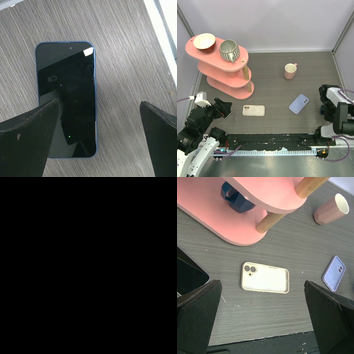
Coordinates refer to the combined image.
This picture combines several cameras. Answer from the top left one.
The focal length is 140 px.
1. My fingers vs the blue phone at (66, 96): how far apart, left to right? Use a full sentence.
To line the gripper up with the blue phone at (66, 96), it needs to move 4.2 centimetres left.
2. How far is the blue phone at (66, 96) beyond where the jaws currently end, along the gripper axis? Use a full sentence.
The gripper's remaining advance to be level with the blue phone at (66, 96) is 2.8 centimetres.
